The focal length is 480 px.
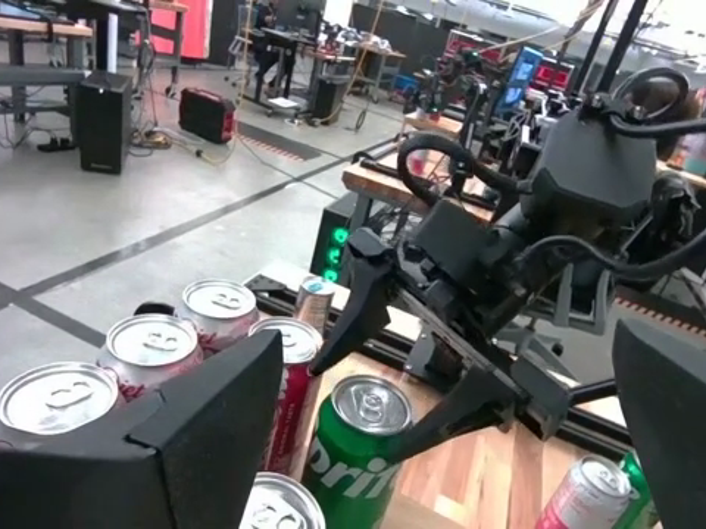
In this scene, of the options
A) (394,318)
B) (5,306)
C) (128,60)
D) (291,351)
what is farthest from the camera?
(128,60)

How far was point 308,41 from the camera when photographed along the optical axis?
5.326m

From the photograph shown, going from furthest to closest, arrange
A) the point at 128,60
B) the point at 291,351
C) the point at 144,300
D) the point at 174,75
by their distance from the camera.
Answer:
1. the point at 174,75
2. the point at 128,60
3. the point at 144,300
4. the point at 291,351

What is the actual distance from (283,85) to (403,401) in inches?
233.33

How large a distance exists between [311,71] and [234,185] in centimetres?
262.0

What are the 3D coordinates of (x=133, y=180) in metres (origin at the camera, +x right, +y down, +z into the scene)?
(-1.504, -0.581, 3.365)

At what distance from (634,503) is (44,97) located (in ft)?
13.976

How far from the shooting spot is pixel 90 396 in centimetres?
26.6

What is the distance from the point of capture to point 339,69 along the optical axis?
18.520 feet

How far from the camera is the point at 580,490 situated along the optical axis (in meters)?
0.495

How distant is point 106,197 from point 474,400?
10.551 feet

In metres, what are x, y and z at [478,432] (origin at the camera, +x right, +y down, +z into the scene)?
(0.189, 0.252, 0.700)

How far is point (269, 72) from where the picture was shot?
5.722m

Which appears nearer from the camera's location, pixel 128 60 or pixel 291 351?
pixel 291 351

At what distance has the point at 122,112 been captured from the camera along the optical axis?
10.535 ft

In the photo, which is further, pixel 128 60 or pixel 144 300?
pixel 128 60

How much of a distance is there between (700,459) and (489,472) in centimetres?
63.4

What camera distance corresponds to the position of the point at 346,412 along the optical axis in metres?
0.301

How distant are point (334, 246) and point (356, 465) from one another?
83.36 inches

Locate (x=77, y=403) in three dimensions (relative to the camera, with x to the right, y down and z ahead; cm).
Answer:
(-14.6, 7.4, 26.1)

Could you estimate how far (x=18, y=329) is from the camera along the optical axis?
1.872m

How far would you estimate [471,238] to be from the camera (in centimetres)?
26.3

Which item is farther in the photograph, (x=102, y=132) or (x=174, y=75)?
(x=174, y=75)
